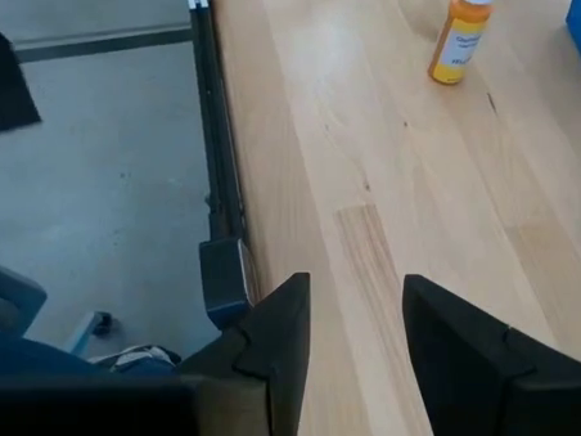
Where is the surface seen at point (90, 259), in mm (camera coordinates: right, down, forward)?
(-565, 117, 1226)

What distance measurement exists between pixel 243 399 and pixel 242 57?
15.90 inches

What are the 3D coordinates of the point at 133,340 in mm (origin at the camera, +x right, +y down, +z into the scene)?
(-409, 319, 1118)

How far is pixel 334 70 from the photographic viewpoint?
397 mm

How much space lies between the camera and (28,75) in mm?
1565

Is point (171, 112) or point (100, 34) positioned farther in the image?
point (100, 34)

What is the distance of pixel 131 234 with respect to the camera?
4.120 feet

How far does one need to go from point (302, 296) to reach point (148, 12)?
1.891 m

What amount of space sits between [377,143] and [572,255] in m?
0.176

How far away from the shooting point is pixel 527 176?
335 mm

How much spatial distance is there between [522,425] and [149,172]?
1.390 meters

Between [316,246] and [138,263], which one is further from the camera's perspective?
[138,263]

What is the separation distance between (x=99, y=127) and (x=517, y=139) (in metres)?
1.390

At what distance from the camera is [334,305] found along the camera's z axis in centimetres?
29.2

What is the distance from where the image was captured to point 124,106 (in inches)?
58.26

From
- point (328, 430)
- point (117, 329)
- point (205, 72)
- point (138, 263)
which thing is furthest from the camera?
point (138, 263)

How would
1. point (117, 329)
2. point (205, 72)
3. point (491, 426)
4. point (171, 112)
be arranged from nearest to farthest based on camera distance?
point (491, 426) → point (205, 72) → point (117, 329) → point (171, 112)

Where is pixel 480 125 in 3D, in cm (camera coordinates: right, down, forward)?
(16.9, -8.3, 36.1)

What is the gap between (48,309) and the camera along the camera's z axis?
1168 mm

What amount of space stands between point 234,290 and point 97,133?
54.02 inches

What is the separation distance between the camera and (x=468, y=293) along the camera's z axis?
291 millimetres

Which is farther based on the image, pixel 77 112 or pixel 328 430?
pixel 77 112

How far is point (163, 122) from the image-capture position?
4.731 feet
